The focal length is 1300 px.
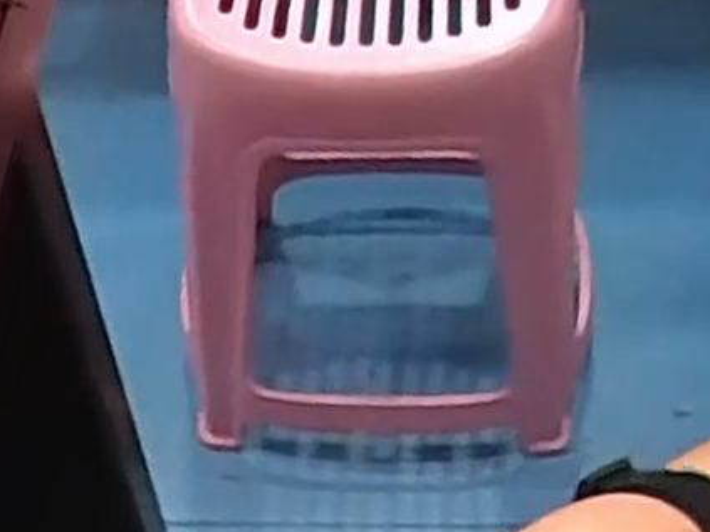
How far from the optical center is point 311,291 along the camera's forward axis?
136.8 centimetres

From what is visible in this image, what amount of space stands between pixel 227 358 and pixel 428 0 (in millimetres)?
353

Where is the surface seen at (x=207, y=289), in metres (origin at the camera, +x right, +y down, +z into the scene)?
(-0.126, 0.020, 1.104)

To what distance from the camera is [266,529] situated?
1189 mm

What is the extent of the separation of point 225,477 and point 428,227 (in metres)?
0.381

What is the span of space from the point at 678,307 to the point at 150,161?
58.4cm

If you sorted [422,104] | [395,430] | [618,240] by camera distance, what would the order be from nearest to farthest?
[422,104]
[395,430]
[618,240]

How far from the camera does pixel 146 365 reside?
4.575 feet

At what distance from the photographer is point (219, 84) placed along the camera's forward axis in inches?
37.35

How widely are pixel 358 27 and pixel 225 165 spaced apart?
0.577 feet

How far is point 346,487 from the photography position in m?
1.214

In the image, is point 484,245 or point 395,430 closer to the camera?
point 395,430

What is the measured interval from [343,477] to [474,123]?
0.403m

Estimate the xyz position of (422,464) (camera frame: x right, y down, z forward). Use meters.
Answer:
(0.063, 0.188, 1.230)

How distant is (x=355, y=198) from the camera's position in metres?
1.421

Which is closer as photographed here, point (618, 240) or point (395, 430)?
point (395, 430)

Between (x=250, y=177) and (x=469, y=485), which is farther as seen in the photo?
(x=469, y=485)

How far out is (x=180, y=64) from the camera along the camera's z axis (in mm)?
999

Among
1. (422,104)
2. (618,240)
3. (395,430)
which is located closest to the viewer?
(422,104)

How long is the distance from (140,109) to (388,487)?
1.794ft

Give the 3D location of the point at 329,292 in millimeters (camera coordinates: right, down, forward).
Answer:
(-27, 29, 1366)

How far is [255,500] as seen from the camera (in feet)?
3.949

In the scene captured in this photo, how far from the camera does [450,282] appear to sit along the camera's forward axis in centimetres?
138.2
